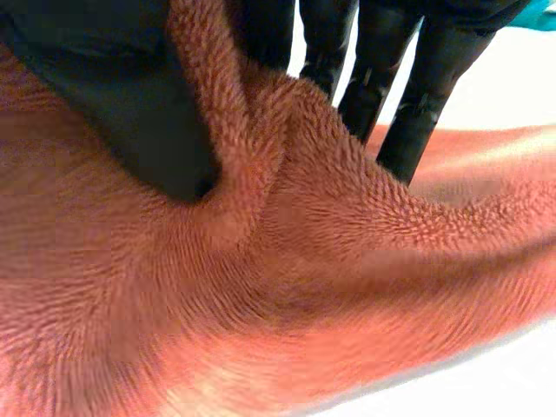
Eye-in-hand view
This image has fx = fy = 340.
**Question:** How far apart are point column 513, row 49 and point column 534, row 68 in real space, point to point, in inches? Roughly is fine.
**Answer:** Around 3 inches.

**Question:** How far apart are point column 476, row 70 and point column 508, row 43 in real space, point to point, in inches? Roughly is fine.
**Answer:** Around 5 inches.

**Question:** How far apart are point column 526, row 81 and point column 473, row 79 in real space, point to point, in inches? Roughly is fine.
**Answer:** Around 2 inches.

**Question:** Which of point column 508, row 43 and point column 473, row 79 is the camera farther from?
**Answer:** Point column 508, row 43.

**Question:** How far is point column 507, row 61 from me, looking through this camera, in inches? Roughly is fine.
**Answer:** Around 15 inches.

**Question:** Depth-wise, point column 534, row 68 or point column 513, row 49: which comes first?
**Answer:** Point column 534, row 68.

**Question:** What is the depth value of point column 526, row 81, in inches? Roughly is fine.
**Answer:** Around 13 inches.

